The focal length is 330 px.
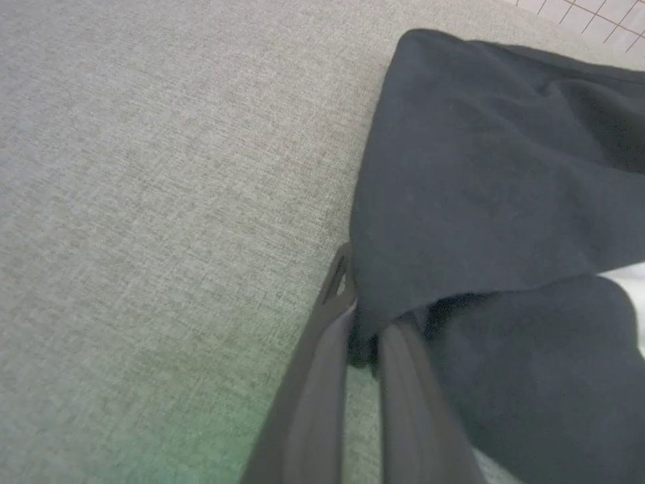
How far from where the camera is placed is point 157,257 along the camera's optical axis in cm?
11.9

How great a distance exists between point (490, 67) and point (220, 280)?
17.5 cm

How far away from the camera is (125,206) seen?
128mm

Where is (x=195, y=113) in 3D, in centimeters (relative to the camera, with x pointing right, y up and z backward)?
(-5.7, 5.8, -15.1)

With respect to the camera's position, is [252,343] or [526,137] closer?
[252,343]

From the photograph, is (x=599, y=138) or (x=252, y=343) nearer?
(x=252, y=343)

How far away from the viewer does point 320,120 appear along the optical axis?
0.153 metres

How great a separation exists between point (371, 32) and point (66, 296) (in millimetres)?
199

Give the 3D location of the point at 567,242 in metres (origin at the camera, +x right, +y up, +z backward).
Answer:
(0.102, 0.000, -0.130)

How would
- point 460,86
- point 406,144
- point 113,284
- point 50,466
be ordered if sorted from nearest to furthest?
point 50,466, point 113,284, point 406,144, point 460,86

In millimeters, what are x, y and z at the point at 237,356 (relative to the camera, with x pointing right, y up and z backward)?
(-26, -35, -105)

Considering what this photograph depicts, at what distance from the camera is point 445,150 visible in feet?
0.483

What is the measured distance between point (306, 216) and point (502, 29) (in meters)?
0.209

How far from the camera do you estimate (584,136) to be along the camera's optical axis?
161 millimetres

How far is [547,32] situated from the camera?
0.720 feet

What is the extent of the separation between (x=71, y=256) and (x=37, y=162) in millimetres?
48

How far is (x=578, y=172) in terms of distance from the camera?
14.2cm

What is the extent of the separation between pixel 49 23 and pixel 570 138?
0.286m

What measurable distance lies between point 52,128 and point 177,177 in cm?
6.2

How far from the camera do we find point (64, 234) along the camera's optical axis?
12.1 centimetres

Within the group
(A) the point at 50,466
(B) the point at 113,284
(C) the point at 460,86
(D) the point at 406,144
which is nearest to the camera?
(A) the point at 50,466

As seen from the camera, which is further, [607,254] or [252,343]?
[607,254]

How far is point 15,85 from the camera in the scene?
155 millimetres
